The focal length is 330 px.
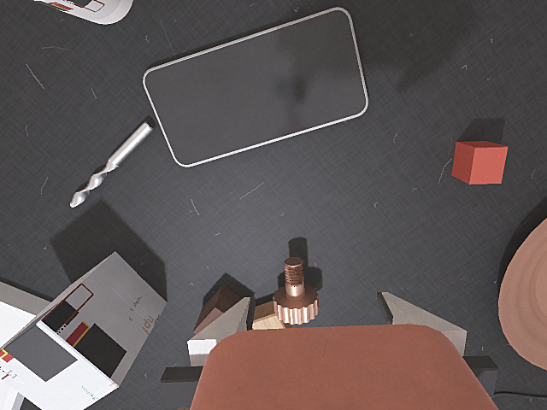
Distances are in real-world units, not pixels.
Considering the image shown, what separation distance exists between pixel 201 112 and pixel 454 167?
0.20 meters

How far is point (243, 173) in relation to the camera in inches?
10.45

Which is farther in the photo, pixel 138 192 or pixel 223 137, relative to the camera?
pixel 138 192

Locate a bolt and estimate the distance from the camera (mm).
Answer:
[295,295], 269 mm

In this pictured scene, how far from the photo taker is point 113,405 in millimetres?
353

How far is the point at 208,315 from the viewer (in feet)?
0.90

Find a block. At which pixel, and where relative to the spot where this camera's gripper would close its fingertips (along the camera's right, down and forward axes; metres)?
[479,162], offset (0.127, -0.071, 0.081)

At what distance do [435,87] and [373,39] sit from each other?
0.189 feet

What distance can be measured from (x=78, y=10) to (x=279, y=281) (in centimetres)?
23.8

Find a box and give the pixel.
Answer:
[81,339]

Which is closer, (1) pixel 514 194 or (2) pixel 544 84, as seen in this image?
(2) pixel 544 84

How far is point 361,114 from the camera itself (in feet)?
0.78

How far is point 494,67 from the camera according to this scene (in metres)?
0.23

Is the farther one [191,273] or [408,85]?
[191,273]

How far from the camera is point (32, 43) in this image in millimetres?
242

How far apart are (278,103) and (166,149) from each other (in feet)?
0.31

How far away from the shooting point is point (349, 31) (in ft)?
0.72

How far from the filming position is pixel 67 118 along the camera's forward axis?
257 millimetres

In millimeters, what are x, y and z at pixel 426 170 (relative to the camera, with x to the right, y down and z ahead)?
(123, -28, 257)

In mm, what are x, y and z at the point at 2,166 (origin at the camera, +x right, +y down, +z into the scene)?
(-214, -31, 272)

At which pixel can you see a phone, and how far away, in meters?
[259,88], 0.236 meters
